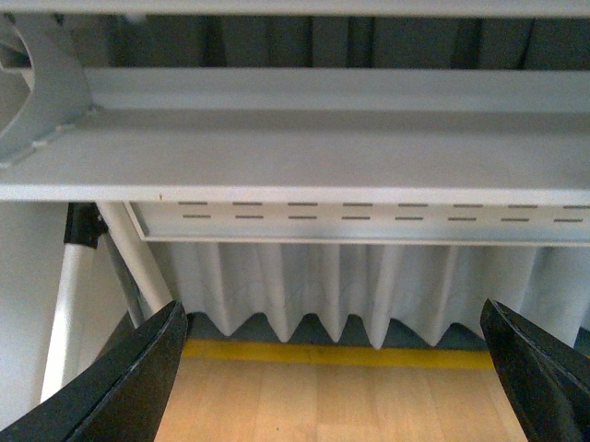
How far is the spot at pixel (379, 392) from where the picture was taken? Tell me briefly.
Roughly 71.8 centimeters.
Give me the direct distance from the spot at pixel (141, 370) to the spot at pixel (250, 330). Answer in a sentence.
It's about 74.1 centimeters.
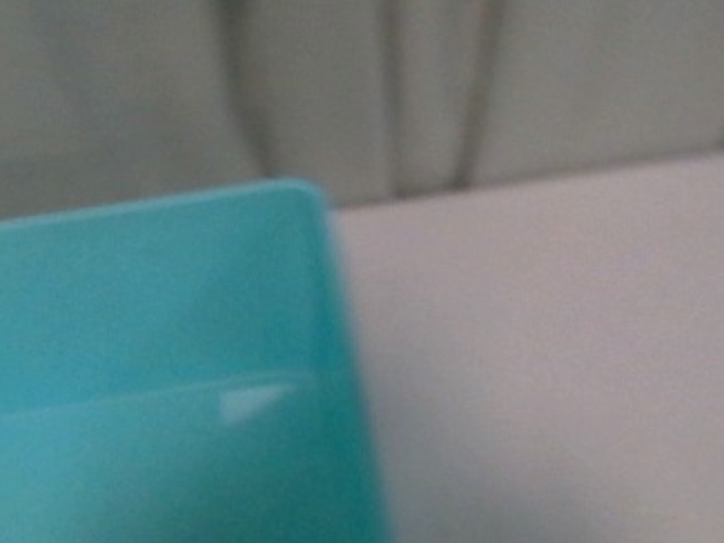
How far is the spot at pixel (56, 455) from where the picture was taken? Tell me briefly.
Roughly 35.5 centimeters.
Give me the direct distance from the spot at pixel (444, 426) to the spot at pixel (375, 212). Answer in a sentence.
It's about 12.3 centimeters.
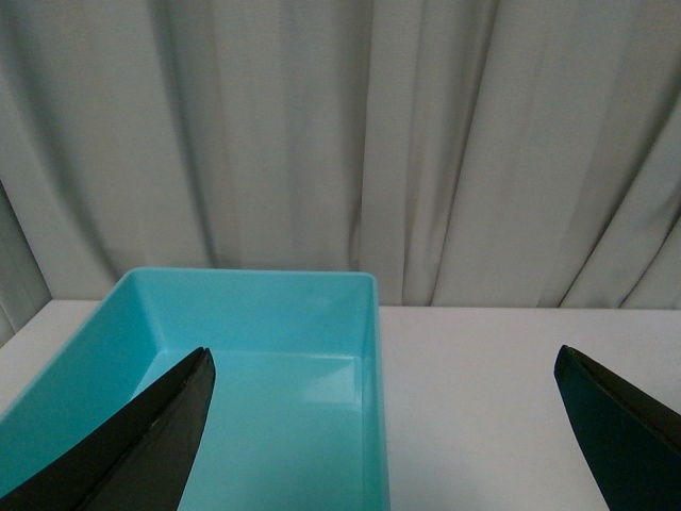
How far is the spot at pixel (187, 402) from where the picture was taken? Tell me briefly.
Roughly 8.5 centimeters.
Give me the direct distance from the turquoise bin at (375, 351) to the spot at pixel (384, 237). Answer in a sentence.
It's about 17.9 centimeters.
